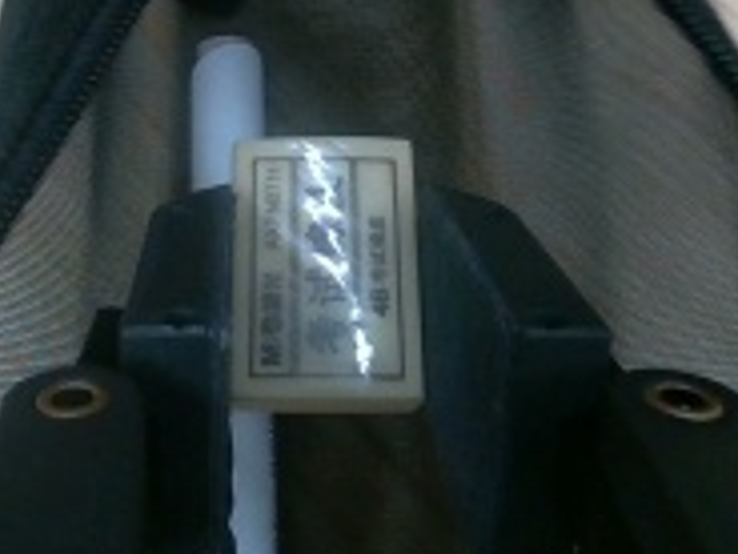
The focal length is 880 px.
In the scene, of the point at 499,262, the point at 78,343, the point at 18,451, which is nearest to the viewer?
the point at 18,451

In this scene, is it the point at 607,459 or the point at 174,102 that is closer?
the point at 607,459

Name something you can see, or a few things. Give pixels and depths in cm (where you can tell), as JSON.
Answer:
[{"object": "white pen-like stick", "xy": [230, 106], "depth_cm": 14.8}, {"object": "small white eraser", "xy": [322, 270]}, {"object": "black zip pencil case", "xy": [54, 106], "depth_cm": 7.9}]

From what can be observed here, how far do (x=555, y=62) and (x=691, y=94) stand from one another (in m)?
0.025

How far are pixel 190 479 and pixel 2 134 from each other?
0.124 ft

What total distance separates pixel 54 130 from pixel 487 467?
0.051m

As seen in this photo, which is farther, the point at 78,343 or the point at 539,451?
the point at 78,343

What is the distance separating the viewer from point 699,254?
0.161 m

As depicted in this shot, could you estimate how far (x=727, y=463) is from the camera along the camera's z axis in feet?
0.221

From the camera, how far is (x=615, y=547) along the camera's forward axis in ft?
0.245

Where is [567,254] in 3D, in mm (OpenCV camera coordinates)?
(34, -4, 159)

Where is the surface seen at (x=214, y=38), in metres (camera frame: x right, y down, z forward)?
(-0.027, -0.042, 0.150)

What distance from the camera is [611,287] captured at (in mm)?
159

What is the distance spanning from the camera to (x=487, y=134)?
0.526 ft

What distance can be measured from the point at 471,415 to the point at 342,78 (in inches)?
3.54

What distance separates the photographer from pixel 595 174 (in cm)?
16.1

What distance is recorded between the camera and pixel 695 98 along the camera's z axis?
166 mm

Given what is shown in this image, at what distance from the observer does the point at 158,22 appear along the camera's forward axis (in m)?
0.156
